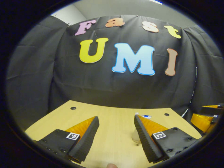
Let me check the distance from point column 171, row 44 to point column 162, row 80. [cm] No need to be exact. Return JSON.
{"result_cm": 45}

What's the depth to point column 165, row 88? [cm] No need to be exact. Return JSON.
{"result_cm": 57}

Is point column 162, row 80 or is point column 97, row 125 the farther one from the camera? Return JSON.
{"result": "point column 162, row 80"}

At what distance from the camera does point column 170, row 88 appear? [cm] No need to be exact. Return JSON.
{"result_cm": 54}

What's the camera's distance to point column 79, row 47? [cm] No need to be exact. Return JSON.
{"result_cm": 58}

